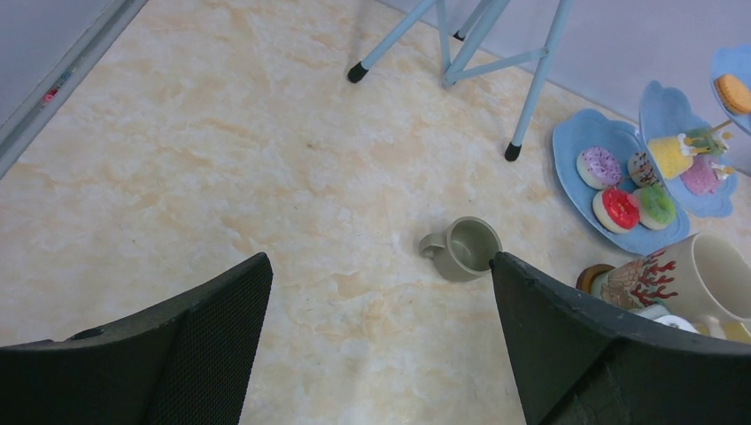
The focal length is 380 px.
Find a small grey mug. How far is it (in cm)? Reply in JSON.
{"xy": [468, 238], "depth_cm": 44.3}
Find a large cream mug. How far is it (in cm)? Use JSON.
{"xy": [692, 278], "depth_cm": 36.8}
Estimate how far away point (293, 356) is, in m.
0.351
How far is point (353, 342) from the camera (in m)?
0.374
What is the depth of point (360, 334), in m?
0.380
